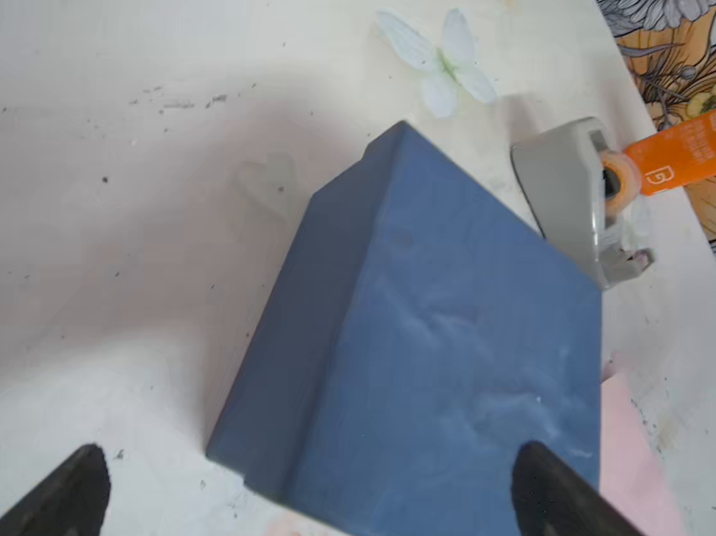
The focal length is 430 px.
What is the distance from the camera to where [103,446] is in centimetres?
15.4

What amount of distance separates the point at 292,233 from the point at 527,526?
15.2cm

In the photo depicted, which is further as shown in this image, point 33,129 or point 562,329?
point 562,329

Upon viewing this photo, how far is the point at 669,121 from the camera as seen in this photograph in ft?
1.926

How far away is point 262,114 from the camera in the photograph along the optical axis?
0.730ft

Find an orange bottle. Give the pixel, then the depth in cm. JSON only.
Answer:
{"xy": [707, 142], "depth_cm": 40.6}

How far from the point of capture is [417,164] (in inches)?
6.62

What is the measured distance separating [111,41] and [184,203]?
7.9 centimetres

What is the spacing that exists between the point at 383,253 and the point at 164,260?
0.096m

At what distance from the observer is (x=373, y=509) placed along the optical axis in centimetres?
12.7

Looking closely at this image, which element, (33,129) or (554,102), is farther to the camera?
(554,102)

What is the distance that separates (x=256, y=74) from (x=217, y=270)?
4.19 inches

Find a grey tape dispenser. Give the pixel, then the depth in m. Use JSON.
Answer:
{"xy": [574, 200], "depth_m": 0.324}

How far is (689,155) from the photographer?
1.370 ft

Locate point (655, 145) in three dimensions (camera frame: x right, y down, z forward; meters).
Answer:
(0.280, -0.112, 0.438)

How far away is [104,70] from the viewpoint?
0.178 metres

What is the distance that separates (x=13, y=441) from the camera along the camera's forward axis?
13.9cm

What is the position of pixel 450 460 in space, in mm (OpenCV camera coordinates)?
(28, 56, 148)

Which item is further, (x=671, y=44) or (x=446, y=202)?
(x=671, y=44)
